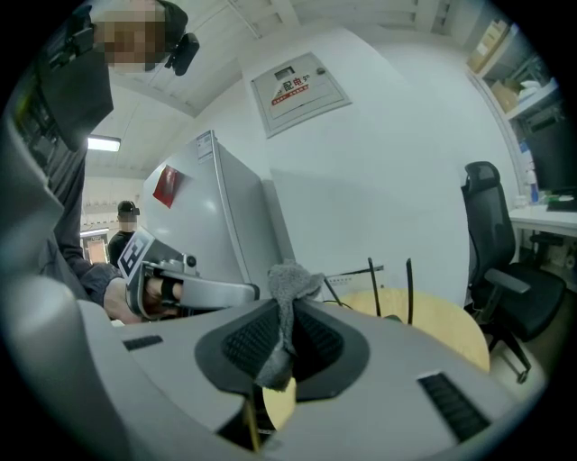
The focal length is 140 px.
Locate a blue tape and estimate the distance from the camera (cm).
The camera can't see the blue tape from here.

Does the photo show a small grey cloth? Return a boolean.
true

What's the as-the-crow-flies distance from the surface at column 257, row 255 to the surface at column 343, row 159? Answer in a sentence.
Going straight from the surface at column 257, row 255 to the surface at column 343, row 159 covers 59.8 cm.

Check the photo: how much farther is the surface at column 226, row 158 than the surface at column 290, row 350? Answer in a sentence.
With the surface at column 290, row 350 set to zero depth, the surface at column 226, row 158 sits at 42.0 cm.

